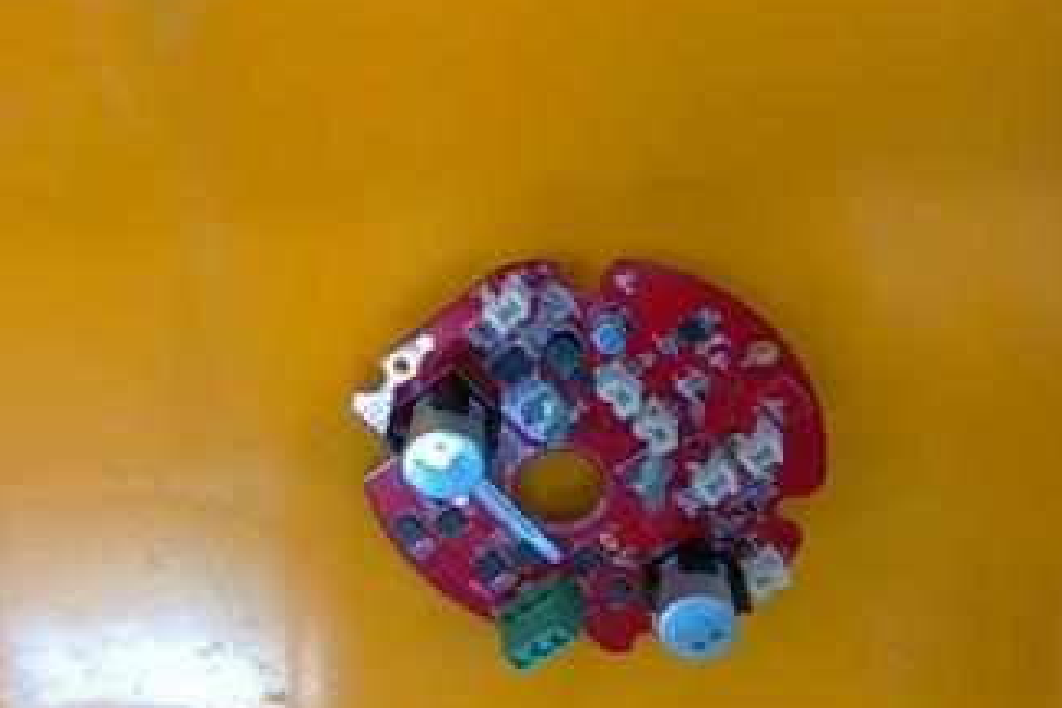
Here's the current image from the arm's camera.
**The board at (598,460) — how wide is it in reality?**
About 8.7 centimetres

